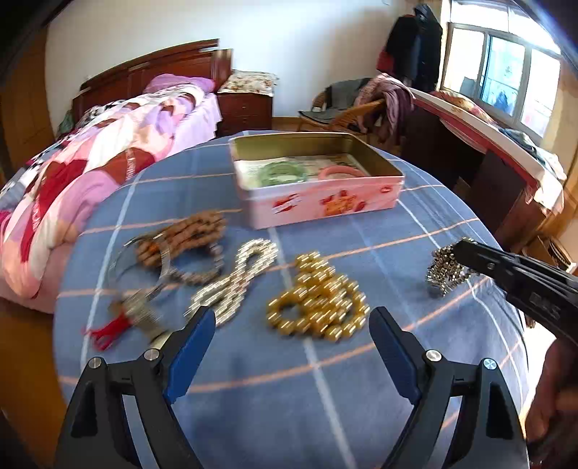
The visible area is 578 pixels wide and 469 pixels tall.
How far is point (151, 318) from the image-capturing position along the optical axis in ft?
0.403

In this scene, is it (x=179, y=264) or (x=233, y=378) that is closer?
(x=233, y=378)

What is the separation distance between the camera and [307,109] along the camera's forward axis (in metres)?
2.136

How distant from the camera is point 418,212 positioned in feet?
0.858

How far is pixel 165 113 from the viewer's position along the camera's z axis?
729mm

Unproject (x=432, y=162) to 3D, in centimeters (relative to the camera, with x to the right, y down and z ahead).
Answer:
(101.9, -62.5, 127.7)

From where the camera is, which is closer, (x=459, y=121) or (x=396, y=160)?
(x=396, y=160)

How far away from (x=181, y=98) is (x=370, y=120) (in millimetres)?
1144

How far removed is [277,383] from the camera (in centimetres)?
12.3

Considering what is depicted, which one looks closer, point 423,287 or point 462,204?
point 423,287

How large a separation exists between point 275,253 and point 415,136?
1.652m

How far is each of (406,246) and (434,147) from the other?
4.815ft

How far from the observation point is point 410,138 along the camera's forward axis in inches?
53.40

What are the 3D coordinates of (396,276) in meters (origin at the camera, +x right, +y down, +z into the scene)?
(0.098, 0.026, 0.190)

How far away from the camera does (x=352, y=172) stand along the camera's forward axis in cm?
30.6

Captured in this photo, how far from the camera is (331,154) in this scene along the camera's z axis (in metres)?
0.345

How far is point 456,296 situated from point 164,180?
382mm
